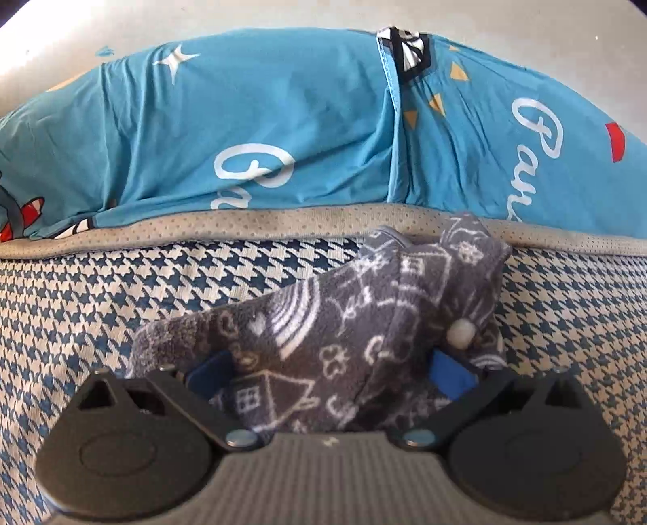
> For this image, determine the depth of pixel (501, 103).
I'd say 22.6 cm.
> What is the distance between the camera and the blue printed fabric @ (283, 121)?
I'd say 23.3 cm.
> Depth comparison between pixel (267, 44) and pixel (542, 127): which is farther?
Pixel (542, 127) lies farther out.
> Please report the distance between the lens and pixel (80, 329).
18.9 cm from the camera.
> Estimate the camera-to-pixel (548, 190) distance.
It's roughly 27.7 cm from the lens.
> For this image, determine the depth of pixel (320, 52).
It's about 20.6 cm away.
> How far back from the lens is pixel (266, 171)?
That's 25.4 cm.
